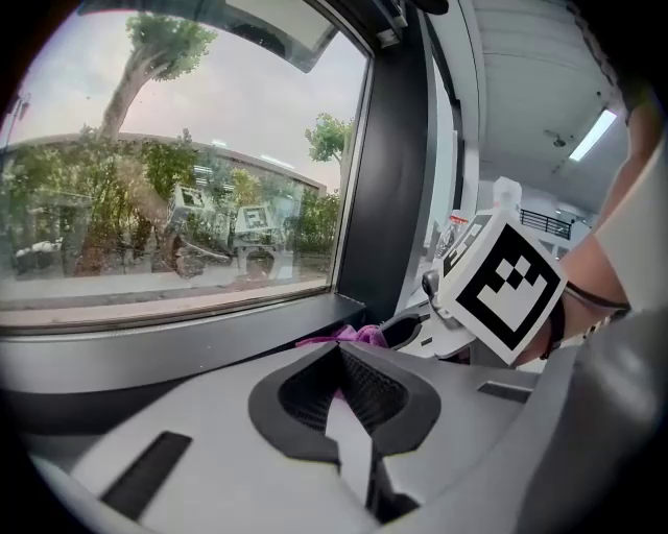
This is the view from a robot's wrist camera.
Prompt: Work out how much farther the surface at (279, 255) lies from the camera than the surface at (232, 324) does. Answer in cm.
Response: 6.8cm.

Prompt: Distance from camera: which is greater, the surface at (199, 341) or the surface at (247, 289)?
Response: The surface at (247, 289).

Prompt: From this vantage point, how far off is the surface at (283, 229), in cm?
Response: 20.6cm.

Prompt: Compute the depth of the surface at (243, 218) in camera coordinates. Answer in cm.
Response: 16.5cm.

